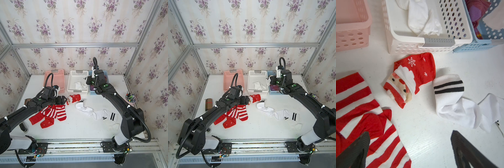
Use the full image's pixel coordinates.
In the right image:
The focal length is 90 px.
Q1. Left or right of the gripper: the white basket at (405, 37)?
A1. left

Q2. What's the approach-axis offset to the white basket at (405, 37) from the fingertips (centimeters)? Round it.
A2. 12

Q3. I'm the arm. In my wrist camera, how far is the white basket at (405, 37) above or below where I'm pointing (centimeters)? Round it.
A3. up: 8

